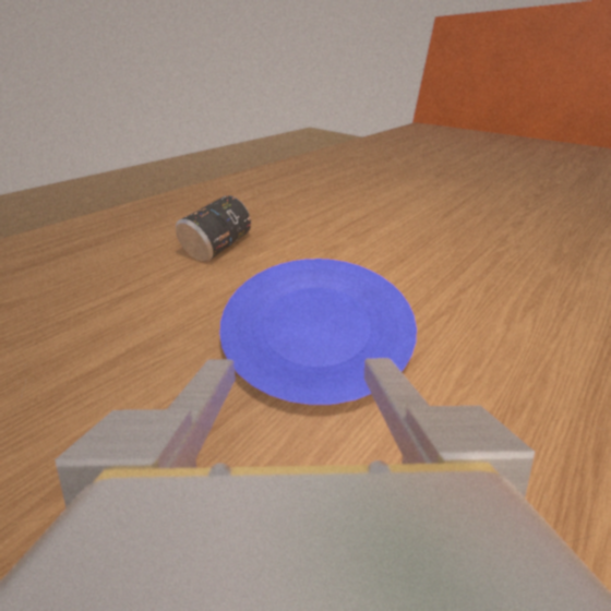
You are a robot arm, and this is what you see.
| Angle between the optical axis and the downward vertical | 46 deg |
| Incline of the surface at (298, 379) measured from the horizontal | 19 deg |
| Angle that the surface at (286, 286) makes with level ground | 19 deg |
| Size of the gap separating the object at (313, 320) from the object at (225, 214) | 3.5 in |
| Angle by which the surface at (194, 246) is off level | 90 deg |
